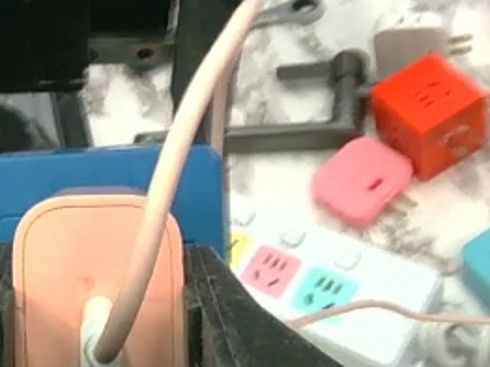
(1) Suppose we store range-from-camera for the red cube at pixel <427, 109> and the blue cube socket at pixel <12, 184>. Which gets the minimum of the two ranges, the red cube at pixel <427, 109> or the blue cube socket?
A: the red cube
B: the blue cube socket
Solution: B
(2) If the box drawn around the blue cube socket is expanded until it covers the red cube at pixel <427, 109> too, which vertical edge of the box stays where it was, the right or left one?
A: left
B: right
Solution: A
(3) If the rule is 'grab the red cube at pixel <427, 109> unless it is farther from the camera than the blue cube socket', should the red cube at pixel <427, 109> be grabbed?
A: yes
B: no
Solution: B
(4) If the camera had to dodge the blue cube socket, which way should it dodge, right or left?
A: left
B: right
Solution: B
